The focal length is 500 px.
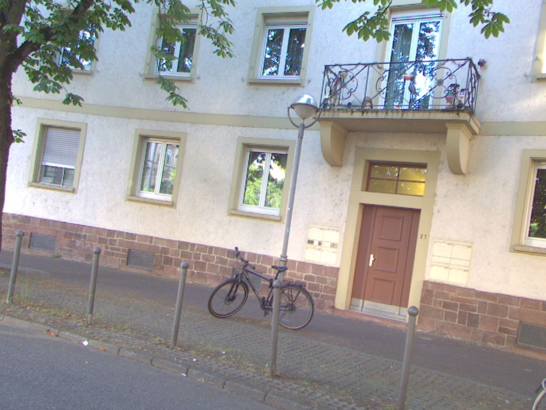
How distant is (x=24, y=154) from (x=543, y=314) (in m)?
13.3

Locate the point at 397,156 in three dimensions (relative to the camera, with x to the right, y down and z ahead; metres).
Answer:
(2.56, -0.96, 10.14)

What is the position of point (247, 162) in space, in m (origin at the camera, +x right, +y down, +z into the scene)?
(-0.60, -0.98, 12.15)

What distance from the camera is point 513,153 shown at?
885cm

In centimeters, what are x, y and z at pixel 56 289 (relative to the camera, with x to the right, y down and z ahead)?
(-386, 147, 932)

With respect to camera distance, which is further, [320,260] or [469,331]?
[320,260]

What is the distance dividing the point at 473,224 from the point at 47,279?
8.33 metres

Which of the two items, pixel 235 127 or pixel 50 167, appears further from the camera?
pixel 50 167

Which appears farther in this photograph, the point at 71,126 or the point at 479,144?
the point at 71,126

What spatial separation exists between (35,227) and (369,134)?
9.21 meters

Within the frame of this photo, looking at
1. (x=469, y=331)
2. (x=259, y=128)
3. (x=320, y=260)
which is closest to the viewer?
(x=469, y=331)

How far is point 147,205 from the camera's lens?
42.5 ft

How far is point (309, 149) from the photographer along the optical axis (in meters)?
11.2

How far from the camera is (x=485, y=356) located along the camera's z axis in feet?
25.5

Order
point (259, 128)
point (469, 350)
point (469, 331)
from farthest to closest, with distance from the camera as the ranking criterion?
point (259, 128) → point (469, 331) → point (469, 350)

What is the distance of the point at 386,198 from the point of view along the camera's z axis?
10.1 metres

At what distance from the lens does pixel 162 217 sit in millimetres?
12772

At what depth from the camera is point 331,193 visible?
10827 millimetres

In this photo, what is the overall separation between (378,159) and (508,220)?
113 inches

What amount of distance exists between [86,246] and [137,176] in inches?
86.0

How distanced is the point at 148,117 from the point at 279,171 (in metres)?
3.64

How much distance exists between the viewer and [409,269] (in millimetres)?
9938

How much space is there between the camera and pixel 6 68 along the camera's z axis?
31.6 ft
